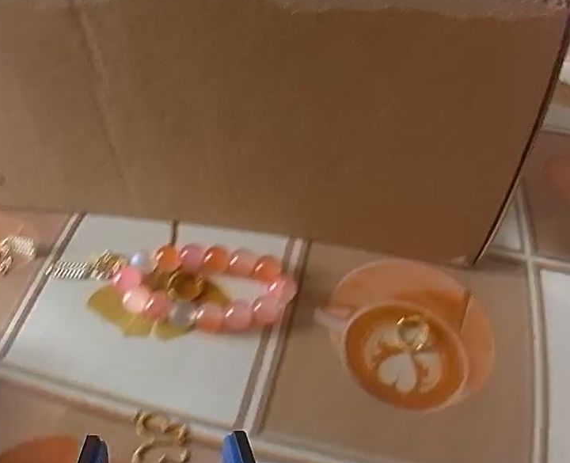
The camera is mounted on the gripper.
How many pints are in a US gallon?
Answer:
There are eight pints in a US gallon.
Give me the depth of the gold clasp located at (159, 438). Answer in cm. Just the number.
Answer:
15.4
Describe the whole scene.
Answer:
A bracelet of pink, orange and pale beads lies on a surface printed with tile-like squares, a yellow leaf shape and a coffee cup with latte art. Small gold-coloured metal pieces are scattered around it, and a brown cardboard surface fills the top of the view. Two blue tips, probably the gripper's, show at the bottom edge.
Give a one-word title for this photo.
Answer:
Jewelry
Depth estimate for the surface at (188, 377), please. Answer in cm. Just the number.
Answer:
17.0
